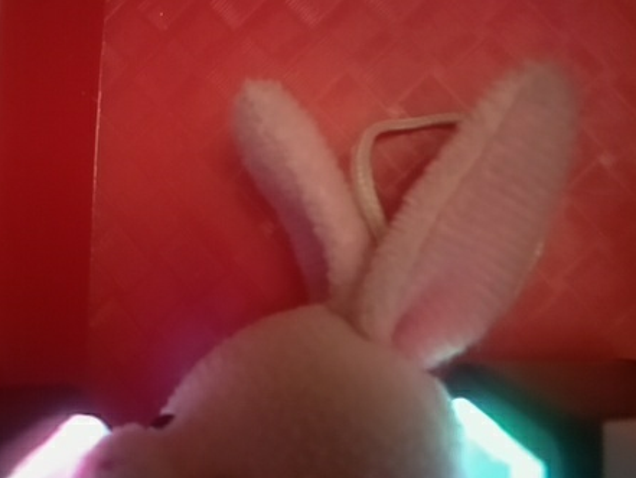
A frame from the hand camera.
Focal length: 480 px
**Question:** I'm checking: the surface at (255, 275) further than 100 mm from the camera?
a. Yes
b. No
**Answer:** b

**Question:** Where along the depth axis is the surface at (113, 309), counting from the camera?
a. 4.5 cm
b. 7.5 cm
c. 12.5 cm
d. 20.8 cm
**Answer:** b

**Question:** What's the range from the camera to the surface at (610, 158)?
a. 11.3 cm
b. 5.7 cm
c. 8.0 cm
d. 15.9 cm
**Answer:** c

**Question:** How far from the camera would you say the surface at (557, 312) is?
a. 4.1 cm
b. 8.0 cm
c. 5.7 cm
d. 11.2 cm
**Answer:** b

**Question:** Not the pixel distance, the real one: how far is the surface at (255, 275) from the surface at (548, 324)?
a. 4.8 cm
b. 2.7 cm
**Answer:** a

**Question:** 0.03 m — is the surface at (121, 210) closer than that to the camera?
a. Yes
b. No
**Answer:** b

